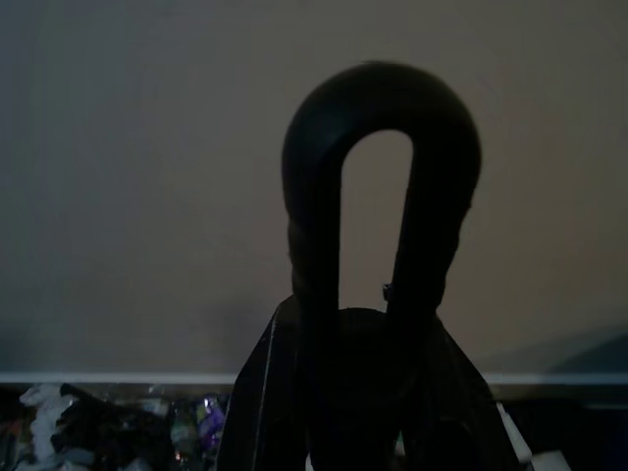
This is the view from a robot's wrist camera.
Input: Depth to the spot at pixel x=259, y=31, please.
Options: 258 millimetres | 126 millimetres
Output: 258 millimetres
Input: Give me the range from the camera to the spot at pixel x=85, y=413.
Options: 645 millimetres | 94 millimetres | 178 millimetres | 339 millimetres
Output: 645 millimetres
Input: How far is the spot at pixel x=105, y=155 from where the picture was taken?
Options: 573 millimetres | 340 millimetres
Output: 340 millimetres
Input: Need the closer of the spot at pixel x=243, y=265 and the spot at pixel x=553, y=452 to the camera.
Options: the spot at pixel x=553, y=452 | the spot at pixel x=243, y=265
Output: the spot at pixel x=243, y=265
Input: How much distance lies between the spot at pixel x=105, y=155 and the spot at pixel x=259, y=31, point to point?
Options: 303 millimetres | 177 millimetres
Output: 177 millimetres
